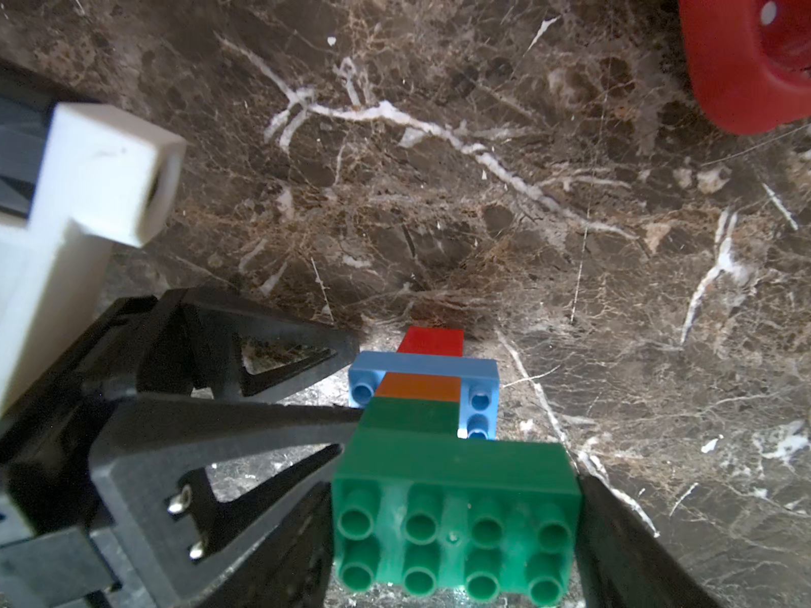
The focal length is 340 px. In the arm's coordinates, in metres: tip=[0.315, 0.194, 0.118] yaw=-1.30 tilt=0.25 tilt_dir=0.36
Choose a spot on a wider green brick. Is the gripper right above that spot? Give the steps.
Wider green brick: pixel (456, 521)
Going straight down, the gripper lands at: (459, 496)
Offset right in the image: about -0.001 m
Offset up in the image: about 0.001 m
Image right, in the arm's axes = (cos(yaw), sin(yaw)) = (cos(-1.30), sin(-1.30)) = (0.267, -0.964)
Image up, in the arm's axes = (-sin(yaw), cos(yaw)) = (0.964, 0.267)
Move = offset right * image right + offset up * image up = -0.001 * (0.267, -0.964) + 0.001 * (0.964, 0.267) = (0.001, 0.001) m
Goal = tip + move = (0.315, 0.194) + (0.001, 0.001) = (0.316, 0.195) m
Length of the move = sqrt(0.001^2 + 0.001^2) = 0.001 m
Lined up (within 0.02 m)? 0.001 < 0.02, so yes
